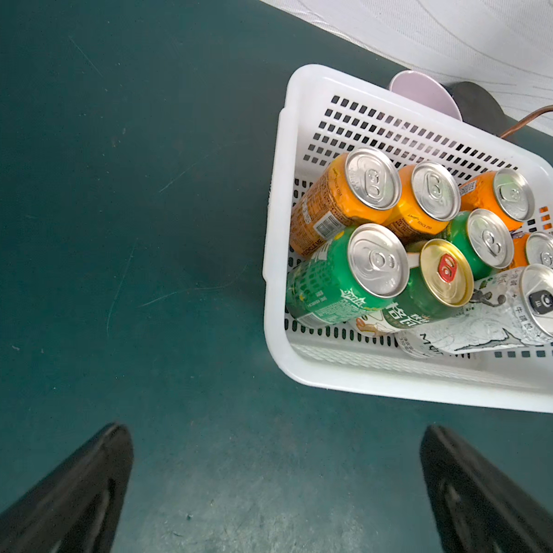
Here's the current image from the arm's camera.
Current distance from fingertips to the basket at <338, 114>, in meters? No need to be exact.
I'd put it at 0.31 m.
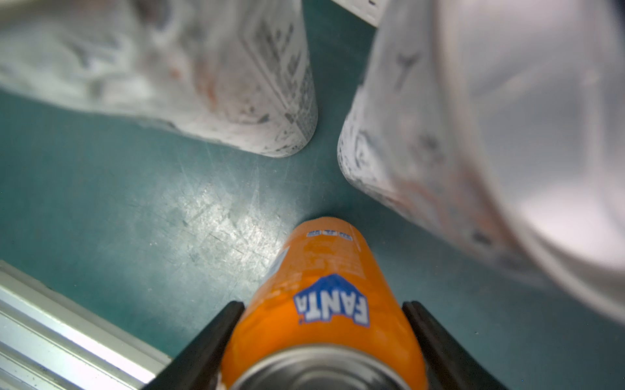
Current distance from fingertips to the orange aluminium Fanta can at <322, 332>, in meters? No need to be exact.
I'd put it at 0.04 m.
